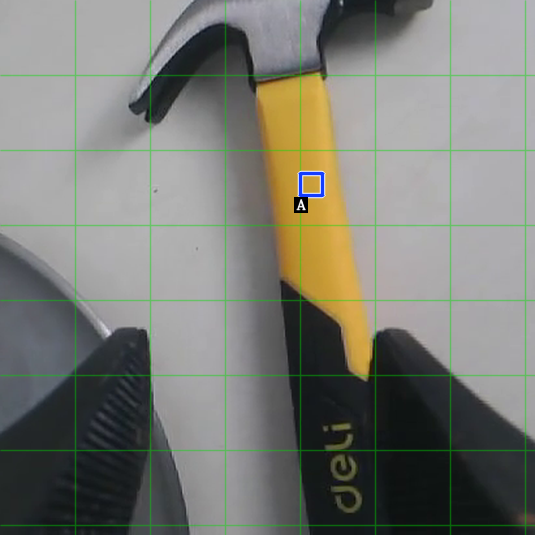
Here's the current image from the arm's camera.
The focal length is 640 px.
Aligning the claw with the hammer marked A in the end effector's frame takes 1.9 cm to the right and 0.2 cm up.
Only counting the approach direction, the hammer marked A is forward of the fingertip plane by 9.9 cm.
